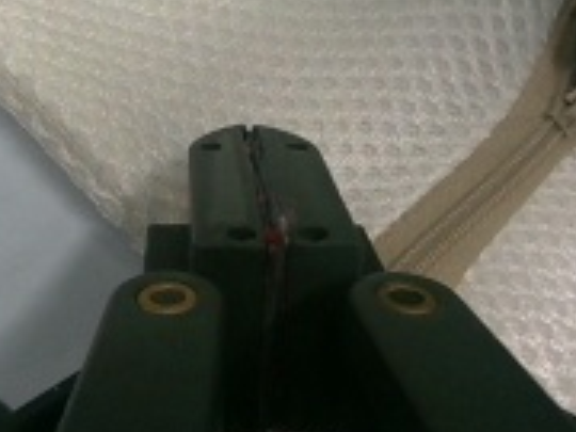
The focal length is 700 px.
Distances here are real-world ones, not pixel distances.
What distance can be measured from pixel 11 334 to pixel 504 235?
0.266 ft

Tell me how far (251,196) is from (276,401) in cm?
2.4

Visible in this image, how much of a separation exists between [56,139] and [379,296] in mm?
62

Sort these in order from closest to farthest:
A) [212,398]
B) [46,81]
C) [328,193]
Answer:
[212,398], [328,193], [46,81]

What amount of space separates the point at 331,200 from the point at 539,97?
0.238 feet

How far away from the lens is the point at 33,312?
0.338 ft

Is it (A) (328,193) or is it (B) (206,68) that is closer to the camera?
(A) (328,193)

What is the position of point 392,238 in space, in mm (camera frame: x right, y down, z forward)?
(15, 3, 109)

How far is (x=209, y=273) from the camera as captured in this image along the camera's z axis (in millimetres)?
76

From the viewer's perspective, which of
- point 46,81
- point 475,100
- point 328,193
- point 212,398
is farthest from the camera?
point 475,100

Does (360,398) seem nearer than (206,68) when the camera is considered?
Yes

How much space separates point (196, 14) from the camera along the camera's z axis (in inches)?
4.98

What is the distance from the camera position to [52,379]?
0.101m

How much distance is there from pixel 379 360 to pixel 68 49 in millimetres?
80

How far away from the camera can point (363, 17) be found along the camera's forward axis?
0.443ft

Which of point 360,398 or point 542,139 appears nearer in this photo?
point 360,398

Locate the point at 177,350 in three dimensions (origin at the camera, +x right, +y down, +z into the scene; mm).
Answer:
(-10, 12, 62)

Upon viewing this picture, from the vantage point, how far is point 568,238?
0.134 m

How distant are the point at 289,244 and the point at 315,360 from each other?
0.53 inches

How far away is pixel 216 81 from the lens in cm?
12.4

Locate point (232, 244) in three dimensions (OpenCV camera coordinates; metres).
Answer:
(-0.006, 0.003, 0.075)

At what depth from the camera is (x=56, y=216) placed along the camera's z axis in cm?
10.9

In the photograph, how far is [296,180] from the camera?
88 mm
